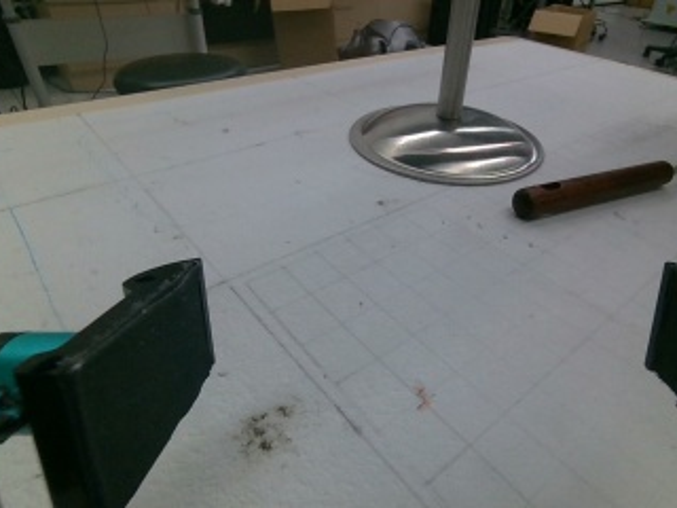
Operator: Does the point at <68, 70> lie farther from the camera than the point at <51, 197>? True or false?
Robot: true
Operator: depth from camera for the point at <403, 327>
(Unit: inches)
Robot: approx. 7.6 inches
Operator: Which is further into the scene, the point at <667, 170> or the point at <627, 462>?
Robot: the point at <667, 170>
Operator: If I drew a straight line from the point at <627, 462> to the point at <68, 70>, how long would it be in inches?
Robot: approx. 86.8 inches
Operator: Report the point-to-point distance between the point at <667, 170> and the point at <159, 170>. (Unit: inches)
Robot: approx. 13.4 inches
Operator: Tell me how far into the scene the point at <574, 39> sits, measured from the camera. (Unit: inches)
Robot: approx. 90.0 inches
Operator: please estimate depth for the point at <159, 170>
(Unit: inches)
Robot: approx. 12.3 inches
